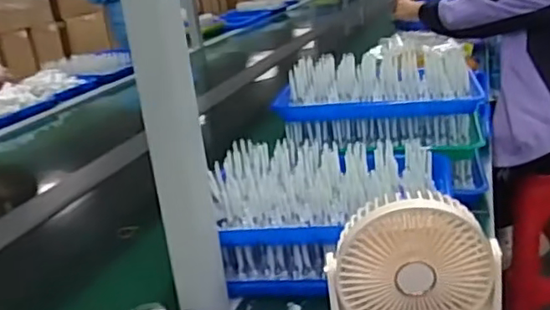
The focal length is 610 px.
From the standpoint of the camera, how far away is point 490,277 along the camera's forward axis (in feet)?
1.82

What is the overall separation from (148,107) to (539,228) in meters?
1.33

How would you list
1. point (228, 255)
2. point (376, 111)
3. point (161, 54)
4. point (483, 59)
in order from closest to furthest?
point (161, 54) < point (228, 255) < point (376, 111) < point (483, 59)

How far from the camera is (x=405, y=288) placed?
1.819 feet

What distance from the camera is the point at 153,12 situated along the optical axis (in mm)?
580

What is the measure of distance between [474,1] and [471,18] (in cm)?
4.3

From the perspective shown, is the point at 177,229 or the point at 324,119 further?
the point at 324,119

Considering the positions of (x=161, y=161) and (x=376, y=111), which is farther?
(x=376, y=111)

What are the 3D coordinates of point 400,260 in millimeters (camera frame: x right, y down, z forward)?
(115, 96, 554)

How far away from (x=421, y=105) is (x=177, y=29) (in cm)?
44.2

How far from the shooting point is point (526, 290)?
1.68 m

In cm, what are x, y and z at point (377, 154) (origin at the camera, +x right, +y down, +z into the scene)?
(13.4, -0.1, 78.7)

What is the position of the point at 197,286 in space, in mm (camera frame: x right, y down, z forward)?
(-81, 140, 662)

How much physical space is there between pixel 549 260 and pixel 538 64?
21.12 inches

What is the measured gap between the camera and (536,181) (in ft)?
5.16

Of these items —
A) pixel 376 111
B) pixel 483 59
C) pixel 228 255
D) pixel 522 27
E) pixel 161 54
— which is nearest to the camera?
pixel 161 54

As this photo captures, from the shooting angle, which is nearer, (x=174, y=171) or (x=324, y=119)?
(x=174, y=171)

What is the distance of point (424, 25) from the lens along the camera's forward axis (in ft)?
6.06

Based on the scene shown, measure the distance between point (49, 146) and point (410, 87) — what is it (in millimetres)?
1589

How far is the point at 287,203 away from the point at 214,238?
0.325 ft

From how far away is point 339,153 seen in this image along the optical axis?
81.2cm

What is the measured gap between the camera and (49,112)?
1821mm

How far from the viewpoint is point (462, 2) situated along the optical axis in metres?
1.54
